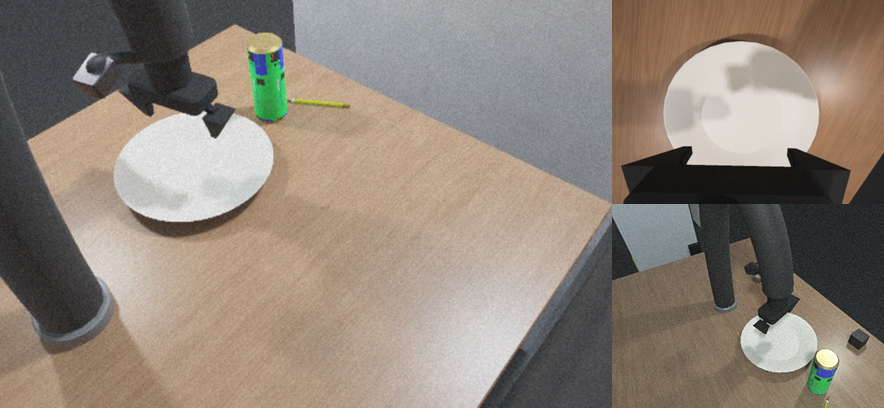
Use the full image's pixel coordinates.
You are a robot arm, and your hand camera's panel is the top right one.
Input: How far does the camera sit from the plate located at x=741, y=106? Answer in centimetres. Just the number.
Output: 22.6
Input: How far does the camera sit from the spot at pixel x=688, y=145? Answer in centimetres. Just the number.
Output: 23.1
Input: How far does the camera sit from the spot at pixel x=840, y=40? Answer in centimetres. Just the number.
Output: 20.3
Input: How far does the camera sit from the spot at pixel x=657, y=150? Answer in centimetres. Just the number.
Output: 25.2
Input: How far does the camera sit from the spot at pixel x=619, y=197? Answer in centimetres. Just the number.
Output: 28.3
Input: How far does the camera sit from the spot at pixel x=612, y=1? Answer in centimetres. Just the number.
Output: 18.5
